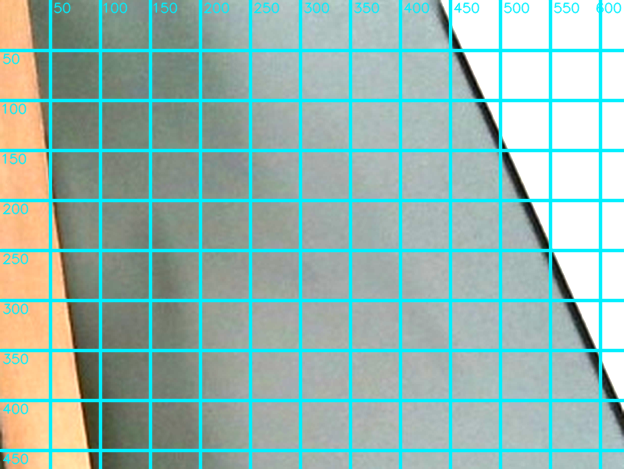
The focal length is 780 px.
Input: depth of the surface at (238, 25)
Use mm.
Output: 391
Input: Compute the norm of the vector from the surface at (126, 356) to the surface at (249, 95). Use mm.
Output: 148
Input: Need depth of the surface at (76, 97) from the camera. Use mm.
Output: 405
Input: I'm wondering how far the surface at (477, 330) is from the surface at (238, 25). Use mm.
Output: 188
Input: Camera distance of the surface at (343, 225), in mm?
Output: 380
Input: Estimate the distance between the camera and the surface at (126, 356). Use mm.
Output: 398
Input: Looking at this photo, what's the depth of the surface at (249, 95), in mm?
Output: 389
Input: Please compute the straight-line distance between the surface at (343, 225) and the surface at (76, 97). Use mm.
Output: 157
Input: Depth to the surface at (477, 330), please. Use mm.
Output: 368
